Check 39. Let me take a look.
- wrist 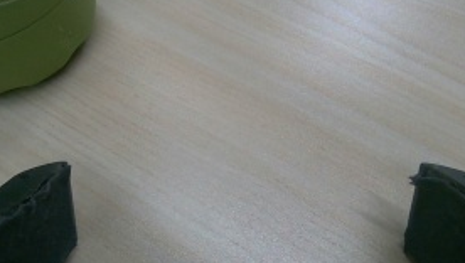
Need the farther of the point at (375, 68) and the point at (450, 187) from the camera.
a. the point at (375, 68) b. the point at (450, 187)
a. the point at (375, 68)

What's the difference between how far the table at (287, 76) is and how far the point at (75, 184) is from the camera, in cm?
2.5 cm

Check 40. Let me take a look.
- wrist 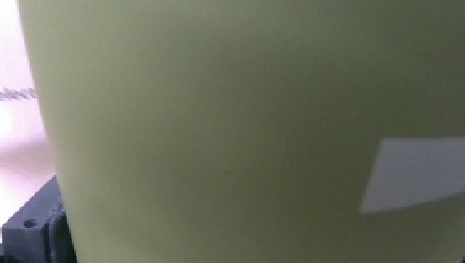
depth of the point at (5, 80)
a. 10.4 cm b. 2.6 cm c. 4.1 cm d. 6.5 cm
a. 10.4 cm

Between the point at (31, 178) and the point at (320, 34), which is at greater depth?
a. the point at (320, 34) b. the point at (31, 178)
b. the point at (31, 178)

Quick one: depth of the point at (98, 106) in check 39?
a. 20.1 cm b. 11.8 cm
b. 11.8 cm

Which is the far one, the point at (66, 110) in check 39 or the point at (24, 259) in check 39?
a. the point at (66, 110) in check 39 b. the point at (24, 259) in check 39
a. the point at (66, 110) in check 39

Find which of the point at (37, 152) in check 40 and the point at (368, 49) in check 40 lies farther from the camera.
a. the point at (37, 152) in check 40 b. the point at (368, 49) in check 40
a. the point at (37, 152) in check 40

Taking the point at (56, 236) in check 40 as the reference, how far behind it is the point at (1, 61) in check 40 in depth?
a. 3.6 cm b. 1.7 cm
a. 3.6 cm

